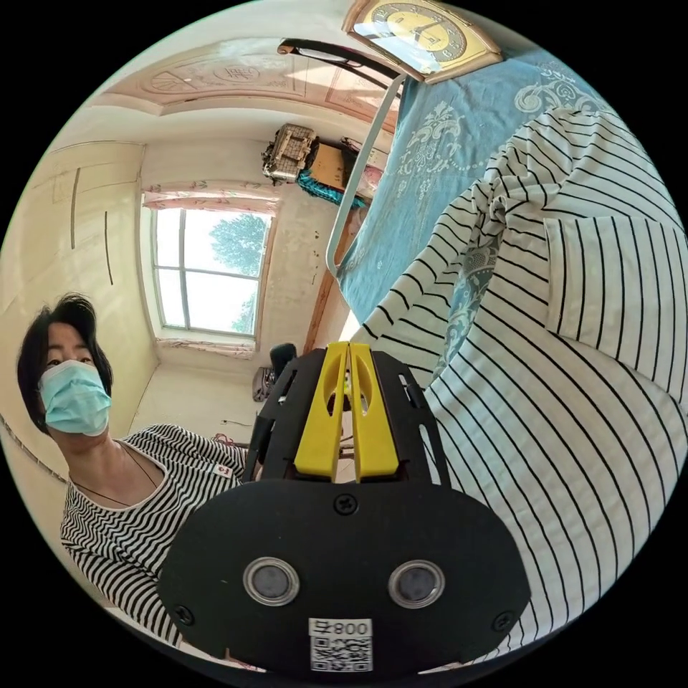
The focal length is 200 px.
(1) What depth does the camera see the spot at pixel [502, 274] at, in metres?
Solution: Its depth is about 0.27 m.
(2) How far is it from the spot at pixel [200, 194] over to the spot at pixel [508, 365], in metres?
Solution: I'd say 4.37 m.
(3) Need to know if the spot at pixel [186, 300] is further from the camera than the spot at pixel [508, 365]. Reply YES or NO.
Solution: YES
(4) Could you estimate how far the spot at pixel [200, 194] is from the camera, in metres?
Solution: I'd estimate 2.29 m.
